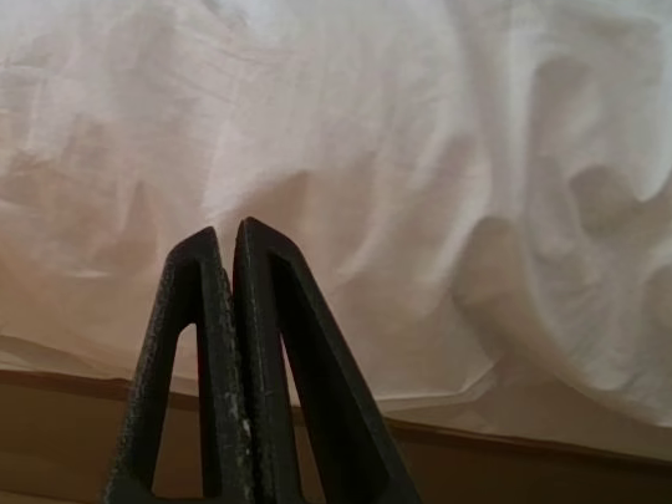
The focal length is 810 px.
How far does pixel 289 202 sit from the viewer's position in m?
0.507

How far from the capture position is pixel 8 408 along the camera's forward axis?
2.555 feet

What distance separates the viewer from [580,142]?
0.553 m

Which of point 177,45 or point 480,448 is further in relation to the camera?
point 480,448

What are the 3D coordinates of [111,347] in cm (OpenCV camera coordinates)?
(-15.4, 6.5, 54.4)

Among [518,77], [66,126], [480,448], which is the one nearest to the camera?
[66,126]

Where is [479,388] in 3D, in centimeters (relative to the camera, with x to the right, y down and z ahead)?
(9.5, 9.5, 59.7)

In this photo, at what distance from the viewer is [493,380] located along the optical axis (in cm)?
60.0

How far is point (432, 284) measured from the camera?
0.523 metres

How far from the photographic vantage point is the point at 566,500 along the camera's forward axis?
2.901 ft

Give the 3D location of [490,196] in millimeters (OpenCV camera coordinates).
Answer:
(87, -33, 518)

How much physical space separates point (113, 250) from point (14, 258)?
0.211 ft

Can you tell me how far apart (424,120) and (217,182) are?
0.426ft

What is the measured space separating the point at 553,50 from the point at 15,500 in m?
0.716

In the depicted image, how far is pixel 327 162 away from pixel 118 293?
157 millimetres

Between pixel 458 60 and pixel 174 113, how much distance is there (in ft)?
0.582

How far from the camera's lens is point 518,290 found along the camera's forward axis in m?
0.544

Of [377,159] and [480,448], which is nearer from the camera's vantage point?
[377,159]

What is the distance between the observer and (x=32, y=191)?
0.487m

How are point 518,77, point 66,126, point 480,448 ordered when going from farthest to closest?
point 480,448, point 518,77, point 66,126

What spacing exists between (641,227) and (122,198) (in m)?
0.325

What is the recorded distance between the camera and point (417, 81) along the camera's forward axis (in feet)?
1.730
